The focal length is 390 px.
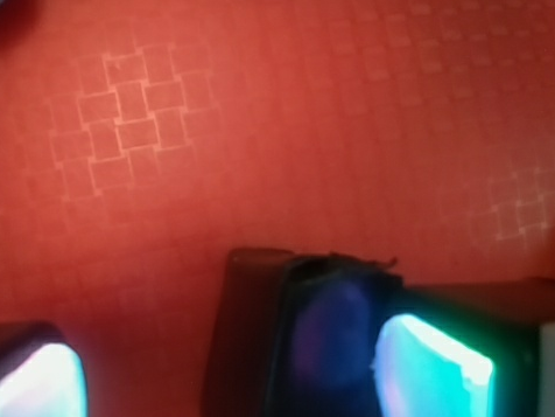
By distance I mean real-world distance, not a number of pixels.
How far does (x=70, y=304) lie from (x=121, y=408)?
0.032m

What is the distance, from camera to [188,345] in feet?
0.335

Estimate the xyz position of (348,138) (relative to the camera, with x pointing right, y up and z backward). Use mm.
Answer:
(20, 19, -110)

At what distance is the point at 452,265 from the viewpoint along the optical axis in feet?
0.385

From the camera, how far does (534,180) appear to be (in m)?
0.123

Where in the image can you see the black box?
[321, 380]

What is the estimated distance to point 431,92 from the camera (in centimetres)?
11.4

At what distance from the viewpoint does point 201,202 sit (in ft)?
0.335

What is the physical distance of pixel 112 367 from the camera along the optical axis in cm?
9.8

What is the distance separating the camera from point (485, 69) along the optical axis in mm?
118

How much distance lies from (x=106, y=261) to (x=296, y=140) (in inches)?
2.39

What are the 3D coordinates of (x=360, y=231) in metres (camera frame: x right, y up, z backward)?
(0.023, -0.007, -0.112)

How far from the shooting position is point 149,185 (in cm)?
9.9

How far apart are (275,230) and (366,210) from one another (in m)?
0.026

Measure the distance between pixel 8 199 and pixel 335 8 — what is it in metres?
0.102
